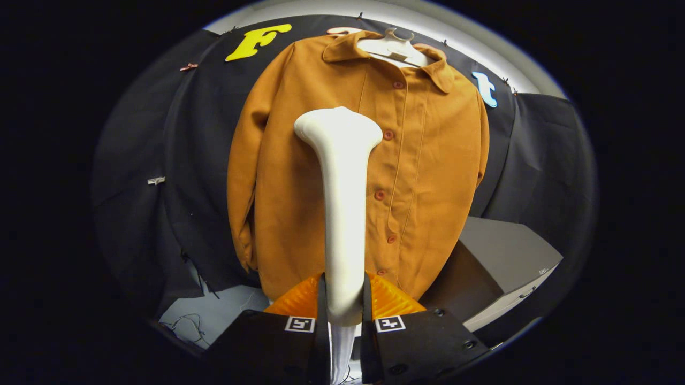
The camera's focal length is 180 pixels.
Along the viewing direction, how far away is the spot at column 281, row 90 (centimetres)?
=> 19.8
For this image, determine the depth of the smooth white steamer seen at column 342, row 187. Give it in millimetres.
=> 131
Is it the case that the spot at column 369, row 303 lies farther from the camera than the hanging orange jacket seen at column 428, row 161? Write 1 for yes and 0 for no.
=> 0
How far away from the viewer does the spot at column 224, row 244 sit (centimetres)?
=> 75.8
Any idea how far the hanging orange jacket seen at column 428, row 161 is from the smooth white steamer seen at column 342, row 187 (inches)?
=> 7.0
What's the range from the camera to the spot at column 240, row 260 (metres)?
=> 0.315
